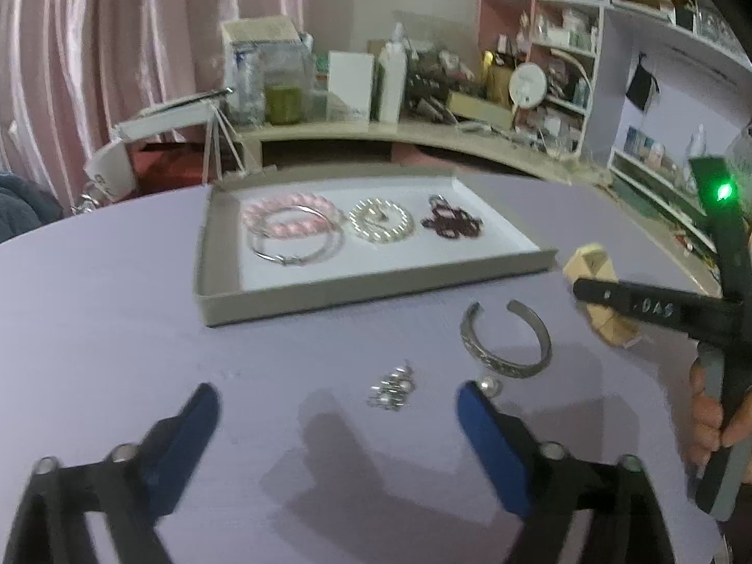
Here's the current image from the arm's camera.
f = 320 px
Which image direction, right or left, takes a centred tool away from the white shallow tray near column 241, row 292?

Right.

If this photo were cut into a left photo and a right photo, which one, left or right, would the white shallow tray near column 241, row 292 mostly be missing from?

Right.

